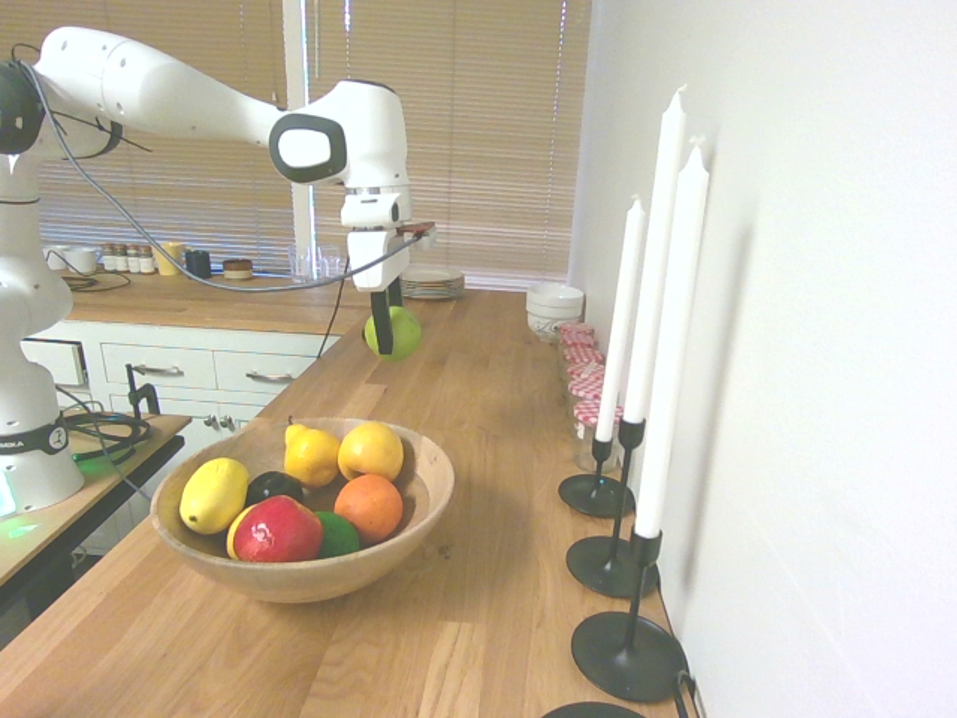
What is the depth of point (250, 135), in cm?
84.4
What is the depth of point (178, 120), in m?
0.772
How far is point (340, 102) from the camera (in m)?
0.715
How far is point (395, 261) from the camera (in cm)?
79.6
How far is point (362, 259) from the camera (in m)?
0.710
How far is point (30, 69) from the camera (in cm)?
73.7
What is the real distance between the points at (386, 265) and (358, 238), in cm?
5.3
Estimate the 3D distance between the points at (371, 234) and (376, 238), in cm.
0.9
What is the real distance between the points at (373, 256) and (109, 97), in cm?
39.8
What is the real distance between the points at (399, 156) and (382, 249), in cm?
13.2
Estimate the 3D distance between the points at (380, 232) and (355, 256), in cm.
4.3
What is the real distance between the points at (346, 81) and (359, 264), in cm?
22.3
